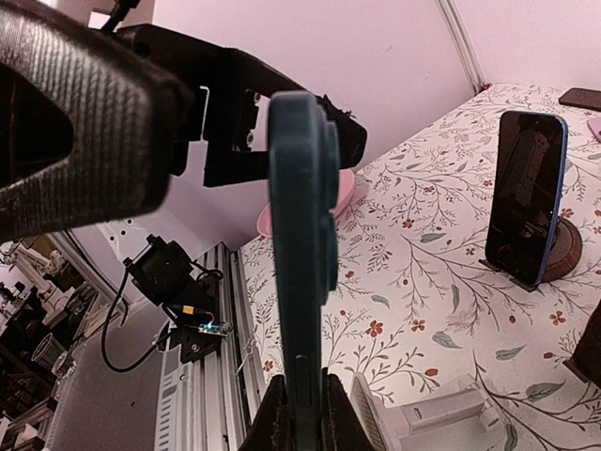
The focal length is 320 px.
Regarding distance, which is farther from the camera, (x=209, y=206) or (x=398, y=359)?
(x=209, y=206)

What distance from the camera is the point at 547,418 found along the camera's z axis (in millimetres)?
149

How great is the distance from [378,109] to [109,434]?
79.6 cm

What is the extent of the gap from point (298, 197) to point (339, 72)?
64.8cm

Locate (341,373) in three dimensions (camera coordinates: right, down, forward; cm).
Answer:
(3.8, 14.5, 28.5)

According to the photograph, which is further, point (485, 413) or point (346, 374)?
point (346, 374)

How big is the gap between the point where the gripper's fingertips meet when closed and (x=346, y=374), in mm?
213

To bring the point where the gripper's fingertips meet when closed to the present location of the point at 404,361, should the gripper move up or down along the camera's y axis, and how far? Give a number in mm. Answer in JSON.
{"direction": "down", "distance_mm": 72}

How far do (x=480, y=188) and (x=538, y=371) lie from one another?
0.266 meters

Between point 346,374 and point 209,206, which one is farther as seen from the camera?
point 209,206

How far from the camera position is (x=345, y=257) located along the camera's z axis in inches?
16.84

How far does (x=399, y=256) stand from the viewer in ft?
1.225

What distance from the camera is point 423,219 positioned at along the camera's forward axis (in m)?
0.403

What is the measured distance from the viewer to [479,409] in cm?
16.8

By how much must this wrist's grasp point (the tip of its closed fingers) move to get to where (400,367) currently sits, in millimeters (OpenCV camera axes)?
(86, 76, 163)

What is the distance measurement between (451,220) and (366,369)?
21.1cm

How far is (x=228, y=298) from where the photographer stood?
49.5 cm

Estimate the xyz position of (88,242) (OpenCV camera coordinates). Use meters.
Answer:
(-0.482, 0.044, 0.612)

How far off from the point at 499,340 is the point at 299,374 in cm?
24.1

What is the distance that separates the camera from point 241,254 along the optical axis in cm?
59.7

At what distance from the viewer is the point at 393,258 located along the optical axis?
37.6 centimetres

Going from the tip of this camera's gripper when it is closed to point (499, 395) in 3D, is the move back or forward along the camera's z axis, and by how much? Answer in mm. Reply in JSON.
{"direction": "forward", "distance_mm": 93}

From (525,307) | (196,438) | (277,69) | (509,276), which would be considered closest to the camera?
(525,307)

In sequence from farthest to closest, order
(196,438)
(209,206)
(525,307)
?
1. (209,206)
2. (196,438)
3. (525,307)

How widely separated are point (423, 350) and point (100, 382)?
22.61 inches

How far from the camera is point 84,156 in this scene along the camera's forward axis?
3.3cm

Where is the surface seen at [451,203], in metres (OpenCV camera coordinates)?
(0.198, -0.027, 0.394)
